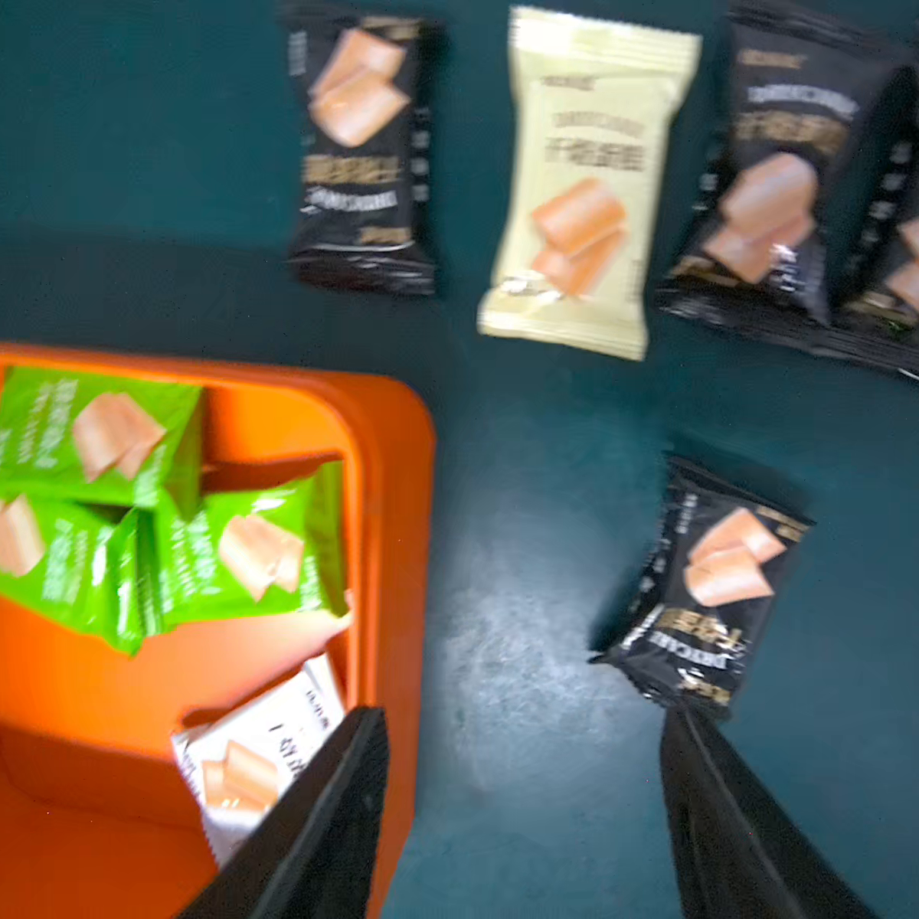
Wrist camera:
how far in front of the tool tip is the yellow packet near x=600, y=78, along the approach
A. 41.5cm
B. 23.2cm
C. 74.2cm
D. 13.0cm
D
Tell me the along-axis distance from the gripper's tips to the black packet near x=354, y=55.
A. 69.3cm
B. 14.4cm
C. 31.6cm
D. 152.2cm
B
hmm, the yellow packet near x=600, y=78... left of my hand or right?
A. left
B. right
B
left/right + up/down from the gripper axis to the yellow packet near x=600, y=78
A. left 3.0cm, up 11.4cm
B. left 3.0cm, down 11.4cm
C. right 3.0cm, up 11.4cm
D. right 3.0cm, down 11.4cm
C
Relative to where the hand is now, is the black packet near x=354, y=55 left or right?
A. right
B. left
B
